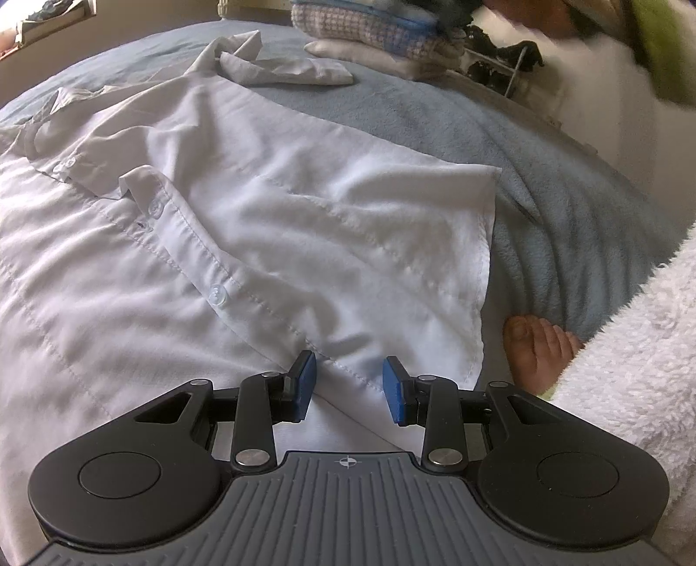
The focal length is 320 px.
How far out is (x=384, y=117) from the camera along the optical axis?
0.32 meters

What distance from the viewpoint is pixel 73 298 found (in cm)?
14.2

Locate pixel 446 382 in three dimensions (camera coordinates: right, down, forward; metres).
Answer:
(0.031, 0.030, 0.100)

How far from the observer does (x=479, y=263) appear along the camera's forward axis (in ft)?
0.71

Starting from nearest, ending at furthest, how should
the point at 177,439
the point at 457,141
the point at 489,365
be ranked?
the point at 177,439 < the point at 489,365 < the point at 457,141

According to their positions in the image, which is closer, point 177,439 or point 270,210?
point 177,439

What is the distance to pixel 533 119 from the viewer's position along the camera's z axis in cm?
46.8

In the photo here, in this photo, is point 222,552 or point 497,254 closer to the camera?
point 222,552

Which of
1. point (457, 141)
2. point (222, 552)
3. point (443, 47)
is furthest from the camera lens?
point (443, 47)

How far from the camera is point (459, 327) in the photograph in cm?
18.1

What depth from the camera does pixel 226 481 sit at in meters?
0.06

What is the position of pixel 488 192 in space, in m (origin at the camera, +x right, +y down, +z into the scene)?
(0.113, -0.080, 0.246)

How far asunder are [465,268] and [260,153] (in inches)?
7.15

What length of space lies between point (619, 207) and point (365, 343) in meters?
0.41

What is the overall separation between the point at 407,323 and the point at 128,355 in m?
0.15

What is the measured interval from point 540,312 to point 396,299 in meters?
0.13

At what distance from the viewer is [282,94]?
0.33m

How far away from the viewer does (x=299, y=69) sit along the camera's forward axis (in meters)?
0.35

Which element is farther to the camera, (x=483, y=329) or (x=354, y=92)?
(x=354, y=92)

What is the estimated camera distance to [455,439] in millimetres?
70

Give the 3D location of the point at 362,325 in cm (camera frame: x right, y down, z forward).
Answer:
(0.5, 1.9, 17.0)

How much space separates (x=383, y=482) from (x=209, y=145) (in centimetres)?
27.2
